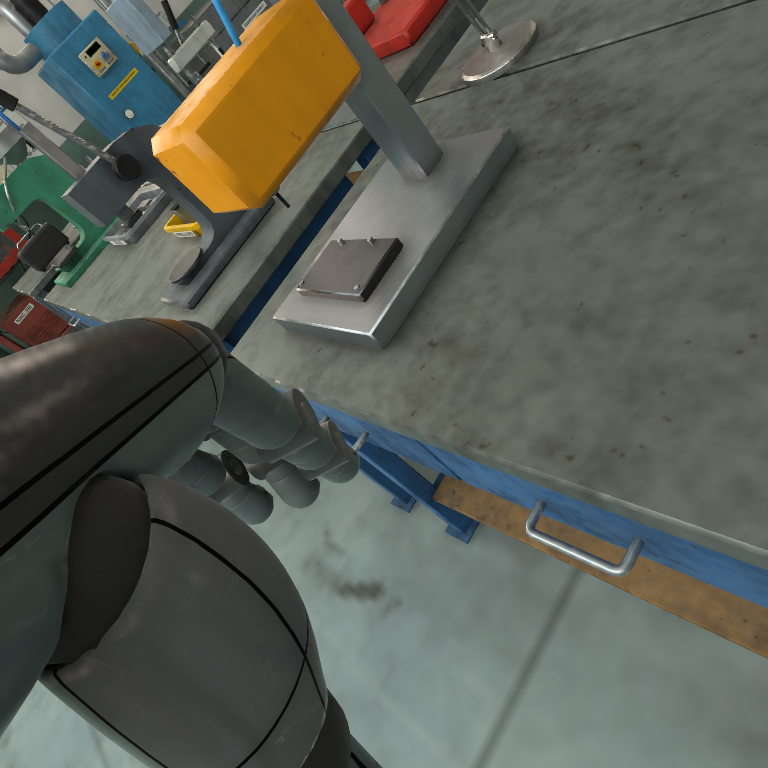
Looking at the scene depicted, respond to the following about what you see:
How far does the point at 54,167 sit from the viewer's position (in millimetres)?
2572

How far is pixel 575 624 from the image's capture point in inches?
52.02

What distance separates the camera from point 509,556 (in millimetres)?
1518

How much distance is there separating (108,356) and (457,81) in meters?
1.353

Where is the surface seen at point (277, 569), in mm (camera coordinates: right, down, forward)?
(-18, 31, 98)

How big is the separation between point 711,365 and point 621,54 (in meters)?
0.645

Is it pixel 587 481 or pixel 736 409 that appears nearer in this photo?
pixel 736 409

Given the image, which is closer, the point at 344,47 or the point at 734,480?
the point at 734,480

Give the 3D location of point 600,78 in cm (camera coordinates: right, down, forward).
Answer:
(34.1, -48.2, 92.6)

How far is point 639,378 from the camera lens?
57.2cm

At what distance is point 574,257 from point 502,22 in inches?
34.17

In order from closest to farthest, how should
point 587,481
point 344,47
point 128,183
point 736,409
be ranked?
point 736,409, point 587,481, point 344,47, point 128,183

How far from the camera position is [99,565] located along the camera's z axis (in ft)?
0.253

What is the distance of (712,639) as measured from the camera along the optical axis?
114.8cm

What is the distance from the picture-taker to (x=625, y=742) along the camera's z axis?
113.9 centimetres

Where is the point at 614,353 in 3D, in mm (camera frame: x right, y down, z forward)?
(238, -32, 608)

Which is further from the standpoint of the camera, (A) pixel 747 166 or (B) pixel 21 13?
(B) pixel 21 13

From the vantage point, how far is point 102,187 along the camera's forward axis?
1346mm

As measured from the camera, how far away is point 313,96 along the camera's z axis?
803 millimetres

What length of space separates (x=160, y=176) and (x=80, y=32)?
4658 millimetres

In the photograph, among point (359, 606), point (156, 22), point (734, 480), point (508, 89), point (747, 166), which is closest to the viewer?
point (734, 480)

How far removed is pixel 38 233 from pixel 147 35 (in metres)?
1.464

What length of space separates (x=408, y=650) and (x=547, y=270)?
1.169 m
